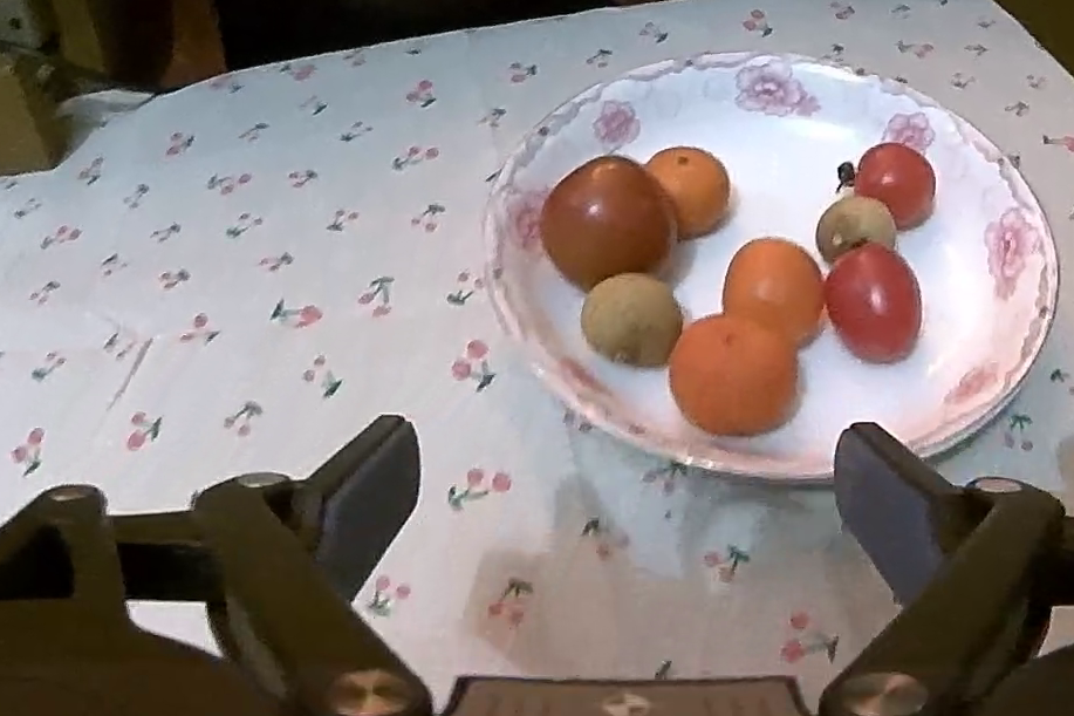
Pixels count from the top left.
<question>Before the grasp: does the dark brownish tomato at column 607, row 219 fit within a 70 millimeters grip aperture? (Y/N)</question>
<answer>Y</answer>
<question>the red tomato at column 874, row 299, width</question>
<answer>28 millimeters</answer>
<question>Between the floral plate at column 782, row 124 and the dark brownish tomato at column 607, row 219, how far is it?</question>
<answer>101 millimeters</answer>
<question>Out of the dark brownish tomato at column 607, row 219 and the floral plate, which one is the farther away?</question>
<answer>the floral plate</answer>
